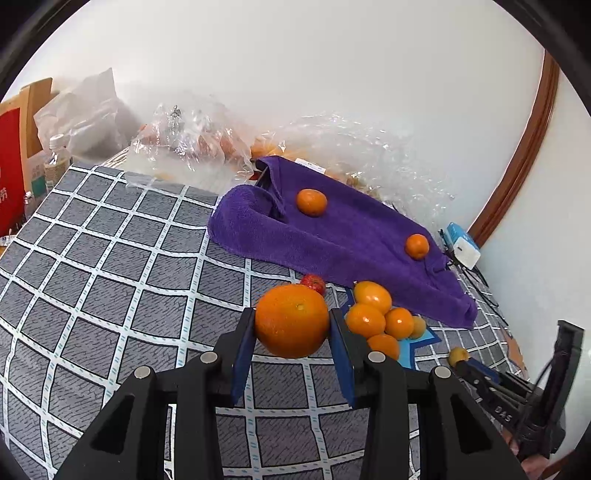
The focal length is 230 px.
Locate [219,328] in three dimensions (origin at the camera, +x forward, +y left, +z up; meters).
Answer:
(0.144, 0.049, -0.049)

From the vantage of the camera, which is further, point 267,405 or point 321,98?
point 321,98

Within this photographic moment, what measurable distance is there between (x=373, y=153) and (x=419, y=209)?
0.174m

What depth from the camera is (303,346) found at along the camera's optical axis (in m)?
0.101

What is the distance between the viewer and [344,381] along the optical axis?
0.076m

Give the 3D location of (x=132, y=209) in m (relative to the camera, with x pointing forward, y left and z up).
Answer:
(0.183, 0.160, 0.047)

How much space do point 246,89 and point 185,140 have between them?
22.4cm

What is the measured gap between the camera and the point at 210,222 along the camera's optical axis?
0.660ft

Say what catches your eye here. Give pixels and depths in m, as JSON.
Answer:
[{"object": "checked bedcover", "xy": [111, 277], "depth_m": 0.130}, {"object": "large orange", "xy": [292, 319], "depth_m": 0.101}]

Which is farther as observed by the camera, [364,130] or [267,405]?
[364,130]

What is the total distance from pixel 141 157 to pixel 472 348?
20.60 inches

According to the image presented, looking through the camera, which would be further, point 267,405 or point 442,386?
point 267,405

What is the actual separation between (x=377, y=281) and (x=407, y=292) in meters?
0.045

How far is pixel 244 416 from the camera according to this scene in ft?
0.346

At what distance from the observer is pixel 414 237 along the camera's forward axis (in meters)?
0.331

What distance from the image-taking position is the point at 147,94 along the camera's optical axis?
0.339 m

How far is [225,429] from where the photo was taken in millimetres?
95

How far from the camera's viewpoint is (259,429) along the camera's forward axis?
10.2 cm
